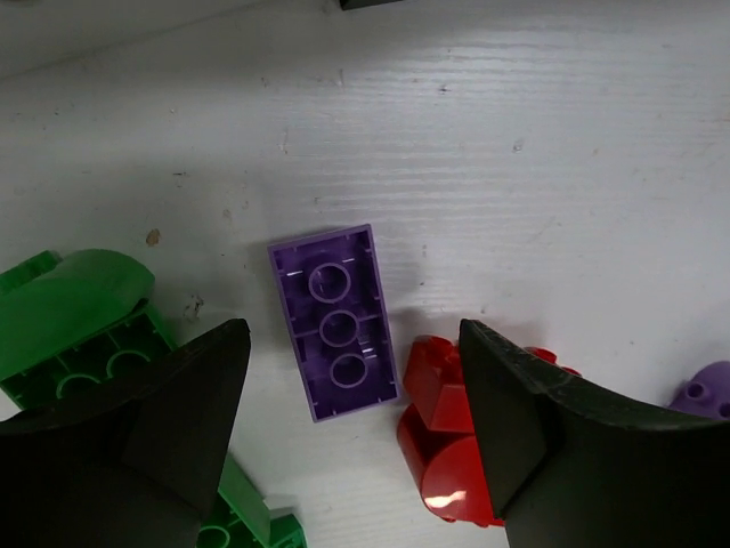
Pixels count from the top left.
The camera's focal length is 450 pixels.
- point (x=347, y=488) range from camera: 194 millimeters
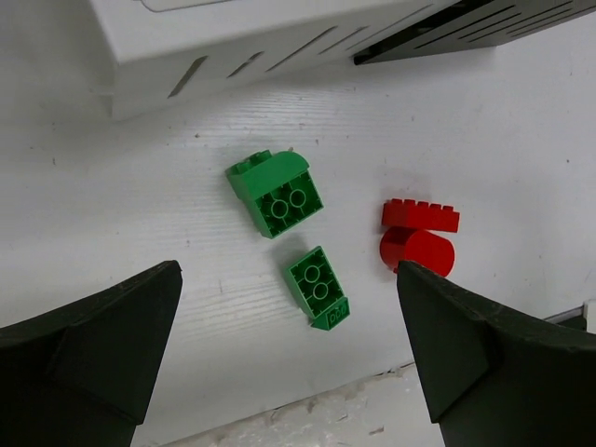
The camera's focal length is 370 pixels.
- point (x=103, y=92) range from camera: 218 millimeters
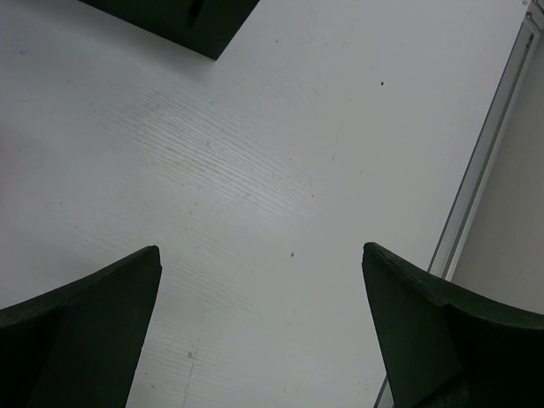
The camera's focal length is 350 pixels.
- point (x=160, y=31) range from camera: 277 millimeters
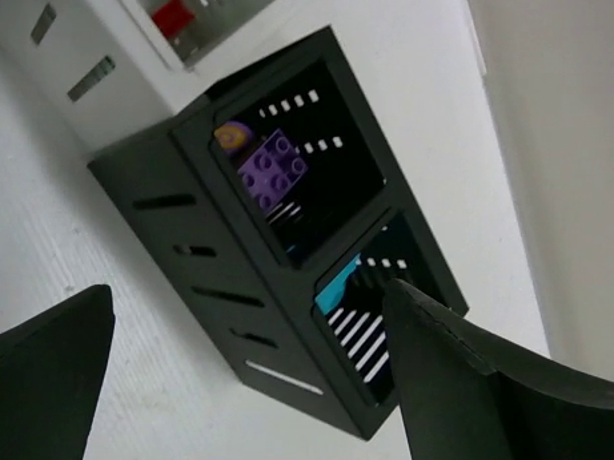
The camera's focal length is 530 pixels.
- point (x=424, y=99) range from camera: 507 millimeters
